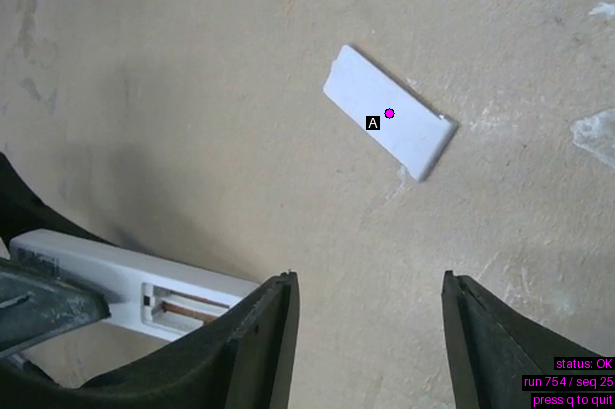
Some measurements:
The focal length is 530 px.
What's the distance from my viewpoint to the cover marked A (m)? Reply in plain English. 0.209 m from the camera.
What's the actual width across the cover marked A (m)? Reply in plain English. It's about 0.024 m across.
